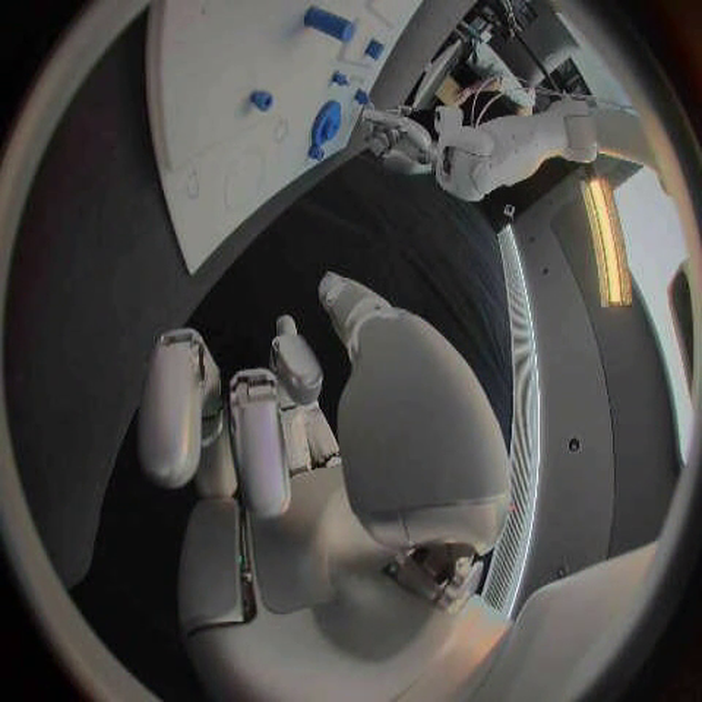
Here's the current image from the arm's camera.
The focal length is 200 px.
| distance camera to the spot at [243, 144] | 0.130 meters |
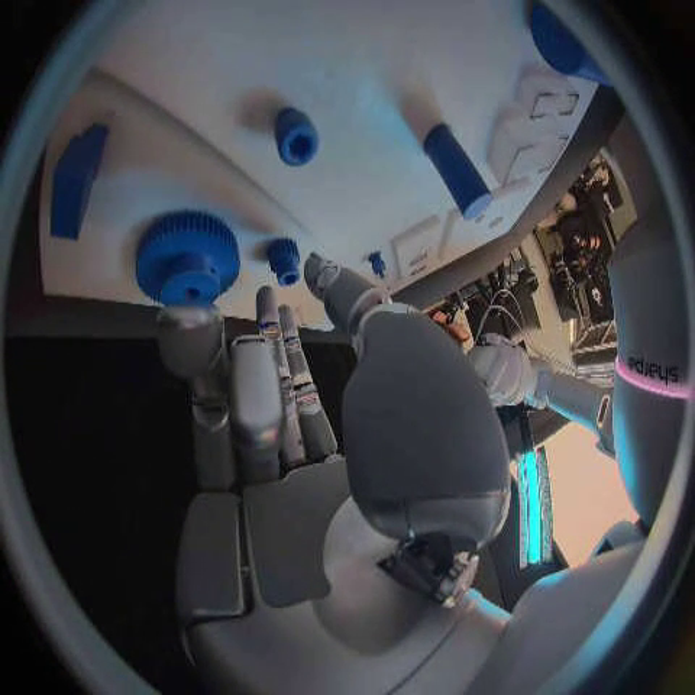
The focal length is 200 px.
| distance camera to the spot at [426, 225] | 0.159 meters |
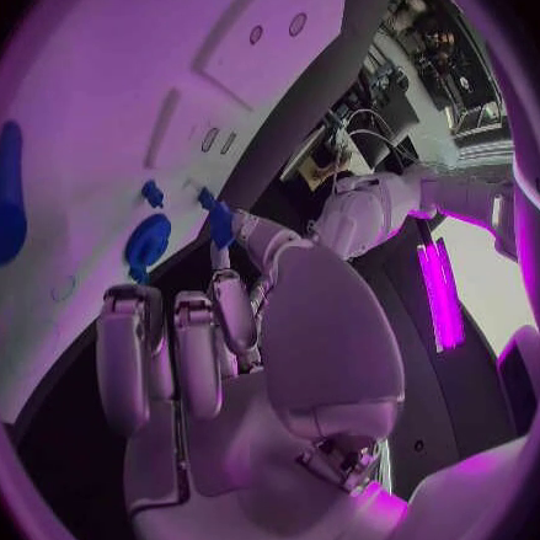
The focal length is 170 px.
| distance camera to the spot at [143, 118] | 0.066 meters |
